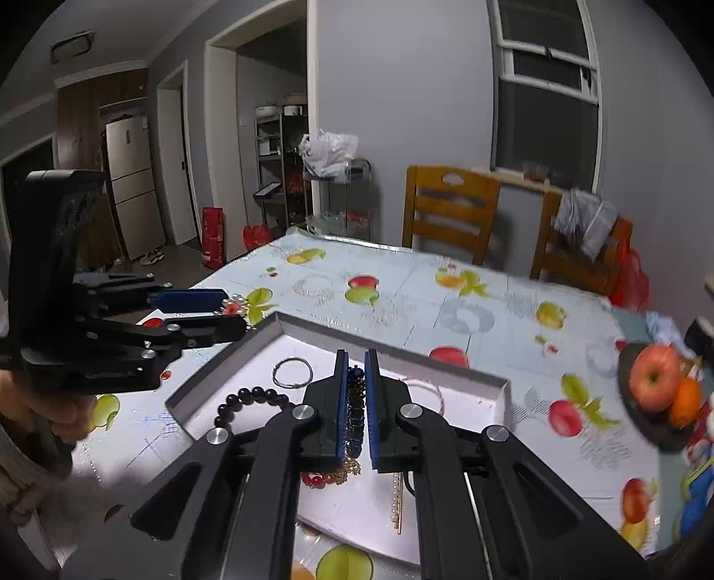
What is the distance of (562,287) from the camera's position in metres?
0.446

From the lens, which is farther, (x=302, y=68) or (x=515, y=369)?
(x=302, y=68)

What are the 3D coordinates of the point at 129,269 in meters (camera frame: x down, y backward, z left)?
(-0.260, -2.310, 2.511)

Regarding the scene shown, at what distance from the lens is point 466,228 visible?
1.117 metres

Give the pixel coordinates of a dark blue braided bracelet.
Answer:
(355, 398)

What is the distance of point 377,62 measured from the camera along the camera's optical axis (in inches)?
38.38

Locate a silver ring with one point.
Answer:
(292,372)

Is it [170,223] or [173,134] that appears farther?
[170,223]

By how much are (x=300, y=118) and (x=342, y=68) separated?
127.1 centimetres

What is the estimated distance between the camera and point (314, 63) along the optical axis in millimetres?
1101

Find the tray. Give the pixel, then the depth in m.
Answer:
(401, 356), 0.285 m

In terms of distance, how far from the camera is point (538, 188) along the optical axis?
0.908m

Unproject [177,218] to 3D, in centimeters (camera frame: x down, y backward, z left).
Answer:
(-91.0, -278.3, 216.8)

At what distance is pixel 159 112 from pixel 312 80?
231.4cm

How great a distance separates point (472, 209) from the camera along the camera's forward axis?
101.0 cm

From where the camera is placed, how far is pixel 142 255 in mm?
2632

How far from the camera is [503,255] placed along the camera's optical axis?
1.156 metres

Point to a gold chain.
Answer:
[345,472]

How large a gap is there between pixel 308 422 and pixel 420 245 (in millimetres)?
1283

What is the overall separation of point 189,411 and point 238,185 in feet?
8.077

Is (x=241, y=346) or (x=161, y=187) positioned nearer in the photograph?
(x=241, y=346)
